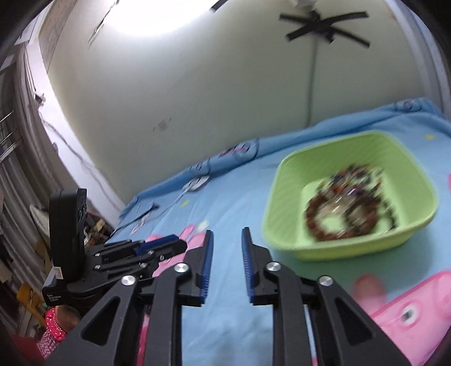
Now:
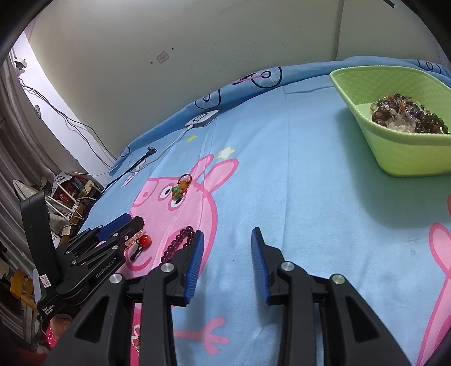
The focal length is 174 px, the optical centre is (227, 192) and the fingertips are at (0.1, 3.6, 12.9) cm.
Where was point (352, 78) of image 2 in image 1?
[305, 159]
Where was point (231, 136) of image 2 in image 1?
[210, 210]
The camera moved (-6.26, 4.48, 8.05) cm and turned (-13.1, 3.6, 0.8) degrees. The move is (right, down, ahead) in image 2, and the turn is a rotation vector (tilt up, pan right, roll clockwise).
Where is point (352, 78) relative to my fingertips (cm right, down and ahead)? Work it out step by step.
In image 1: (305, 159)
Lens distortion: too large to triangulate
Depth by eye: about 14.2 cm
Right of the camera: about 16.1 cm
Down from the camera: about -14.7 cm
Offset = (right, down, depth) - fingertips = (16.1, -14.7, 14.2) - (0.1, 3.6, 12.9) = (16.0, -18.3, 1.3) cm
Would the fingertips close on that exact spot? no
